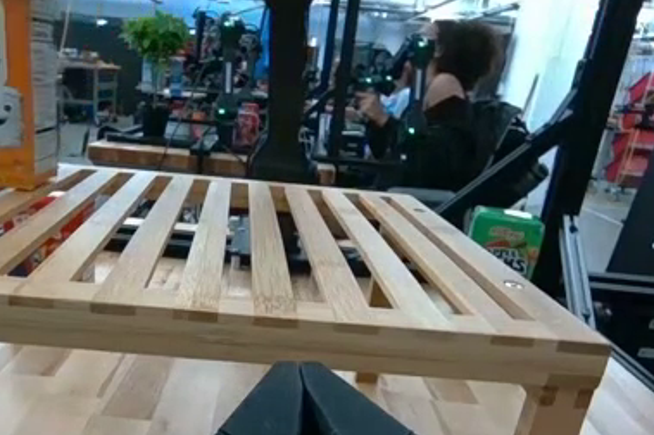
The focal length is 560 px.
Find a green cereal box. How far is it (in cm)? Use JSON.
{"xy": [508, 232], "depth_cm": 63.2}
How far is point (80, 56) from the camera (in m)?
4.685
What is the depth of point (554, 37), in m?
3.549
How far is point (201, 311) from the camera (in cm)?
18.8
